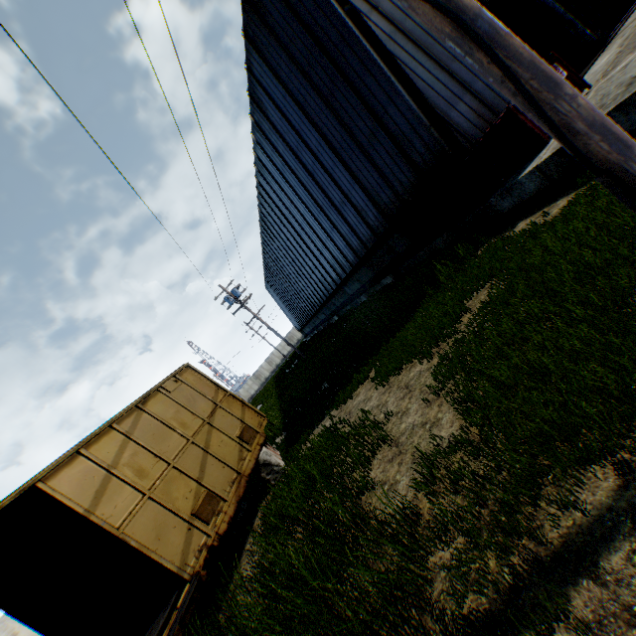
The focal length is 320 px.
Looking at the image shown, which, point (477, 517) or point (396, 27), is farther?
point (396, 27)

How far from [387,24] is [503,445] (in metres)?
11.1

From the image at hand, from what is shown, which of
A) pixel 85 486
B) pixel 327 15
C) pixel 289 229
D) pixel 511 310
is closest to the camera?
pixel 511 310

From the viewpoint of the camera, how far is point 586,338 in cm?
289

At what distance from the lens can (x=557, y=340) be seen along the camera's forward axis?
3.20m

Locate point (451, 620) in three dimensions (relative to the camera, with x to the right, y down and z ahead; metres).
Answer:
(0.99, 2.25, 2.36)

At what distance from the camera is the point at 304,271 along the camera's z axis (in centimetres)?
2750

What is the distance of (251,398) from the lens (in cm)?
6856

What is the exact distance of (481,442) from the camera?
10.7 ft

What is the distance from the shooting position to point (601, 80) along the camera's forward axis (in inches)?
278

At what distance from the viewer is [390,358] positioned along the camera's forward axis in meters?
7.53

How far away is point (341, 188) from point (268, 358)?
195 ft

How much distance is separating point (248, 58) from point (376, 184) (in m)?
8.20

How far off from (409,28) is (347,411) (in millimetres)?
10775

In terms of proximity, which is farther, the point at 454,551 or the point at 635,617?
the point at 454,551

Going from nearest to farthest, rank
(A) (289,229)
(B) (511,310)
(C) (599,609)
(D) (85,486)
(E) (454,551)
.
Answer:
(C) (599,609) → (E) (454,551) → (B) (511,310) → (D) (85,486) → (A) (289,229)

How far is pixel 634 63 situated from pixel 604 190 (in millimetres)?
3695

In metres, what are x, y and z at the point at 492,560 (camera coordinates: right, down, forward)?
(1.33, 1.85, 2.42)

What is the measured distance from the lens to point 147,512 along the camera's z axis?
19.6 feet

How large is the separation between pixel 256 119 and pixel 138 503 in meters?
17.5

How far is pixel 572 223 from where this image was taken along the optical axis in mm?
4652

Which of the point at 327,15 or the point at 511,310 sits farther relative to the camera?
the point at 327,15

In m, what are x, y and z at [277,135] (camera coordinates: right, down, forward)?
(-2.00, -9.05, 15.79)
